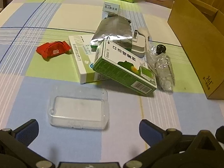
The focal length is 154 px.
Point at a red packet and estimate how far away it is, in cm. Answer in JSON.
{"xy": [53, 49], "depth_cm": 30.7}
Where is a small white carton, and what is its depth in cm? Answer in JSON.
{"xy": [111, 8], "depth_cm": 33.1}
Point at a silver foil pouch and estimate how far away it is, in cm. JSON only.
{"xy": [113, 30], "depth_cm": 30.0}
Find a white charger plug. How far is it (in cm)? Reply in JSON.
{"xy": [140, 43], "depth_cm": 33.5}
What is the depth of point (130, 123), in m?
0.235
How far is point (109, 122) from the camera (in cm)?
23.3
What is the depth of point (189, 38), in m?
0.356
